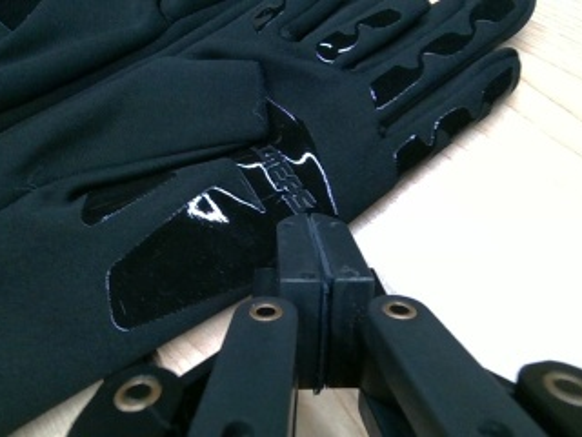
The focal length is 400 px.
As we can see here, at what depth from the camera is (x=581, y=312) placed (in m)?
0.106

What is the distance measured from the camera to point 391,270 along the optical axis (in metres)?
0.113

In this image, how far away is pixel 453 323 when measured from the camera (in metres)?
0.106

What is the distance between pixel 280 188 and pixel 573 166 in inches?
3.63

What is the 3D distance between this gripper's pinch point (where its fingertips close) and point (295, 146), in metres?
0.027

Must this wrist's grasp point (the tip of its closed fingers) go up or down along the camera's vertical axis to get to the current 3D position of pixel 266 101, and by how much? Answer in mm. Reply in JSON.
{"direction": "up", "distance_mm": 44}

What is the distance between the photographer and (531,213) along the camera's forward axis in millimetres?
119

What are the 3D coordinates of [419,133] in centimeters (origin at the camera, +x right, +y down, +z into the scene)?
(3.5, -2.4, 11.1)

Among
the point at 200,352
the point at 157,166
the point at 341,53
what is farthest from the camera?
the point at 341,53

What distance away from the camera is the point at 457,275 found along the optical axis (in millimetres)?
111

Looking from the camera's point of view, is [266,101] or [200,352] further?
[266,101]

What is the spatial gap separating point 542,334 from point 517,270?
0.057 ft

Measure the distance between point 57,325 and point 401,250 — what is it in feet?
0.306

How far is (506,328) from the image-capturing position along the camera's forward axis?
10.5cm

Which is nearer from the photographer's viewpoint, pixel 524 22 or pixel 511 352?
pixel 511 352

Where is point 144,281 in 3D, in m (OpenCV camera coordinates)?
(-0.037, 0.016, 0.098)

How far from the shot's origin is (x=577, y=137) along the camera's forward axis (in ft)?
0.424

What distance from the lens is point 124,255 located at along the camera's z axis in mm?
100

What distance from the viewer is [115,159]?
4.57 inches

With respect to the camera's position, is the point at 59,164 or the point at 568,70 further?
the point at 568,70

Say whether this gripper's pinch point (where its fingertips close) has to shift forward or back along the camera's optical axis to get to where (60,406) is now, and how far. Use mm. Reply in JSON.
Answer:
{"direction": "back", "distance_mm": 22}

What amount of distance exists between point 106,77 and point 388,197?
4.41 inches

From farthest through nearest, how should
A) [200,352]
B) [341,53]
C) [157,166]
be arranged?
1. [341,53]
2. [157,166]
3. [200,352]

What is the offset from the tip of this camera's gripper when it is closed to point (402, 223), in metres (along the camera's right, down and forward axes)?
(0.029, -0.005, 0.007)

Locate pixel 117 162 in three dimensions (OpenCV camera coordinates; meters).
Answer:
(-0.052, -0.017, 0.115)

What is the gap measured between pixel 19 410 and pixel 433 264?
0.360 feet
